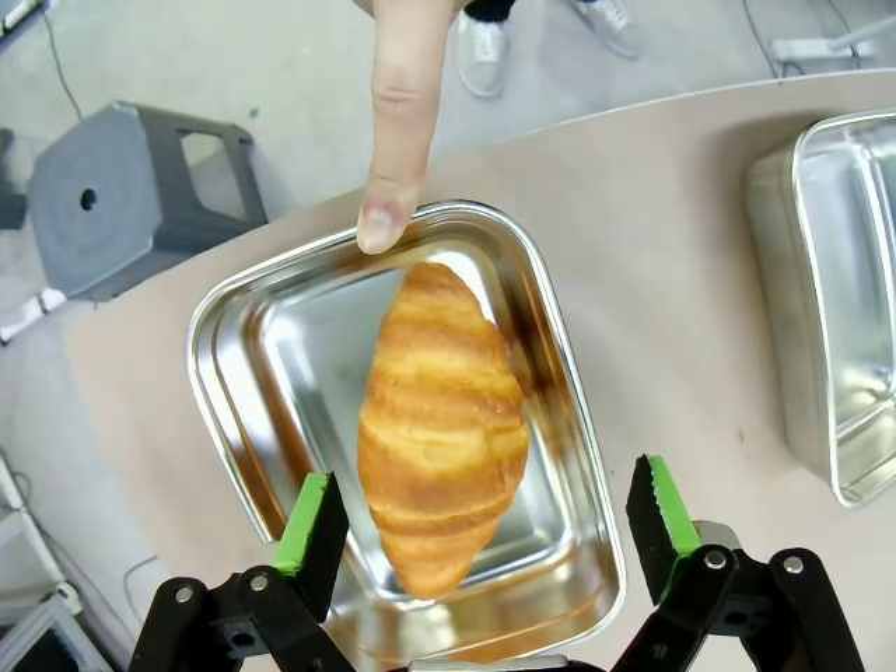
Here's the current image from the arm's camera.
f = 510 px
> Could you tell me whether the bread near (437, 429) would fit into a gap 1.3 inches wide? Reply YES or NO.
NO
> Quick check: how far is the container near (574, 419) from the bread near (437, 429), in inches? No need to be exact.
2 inches
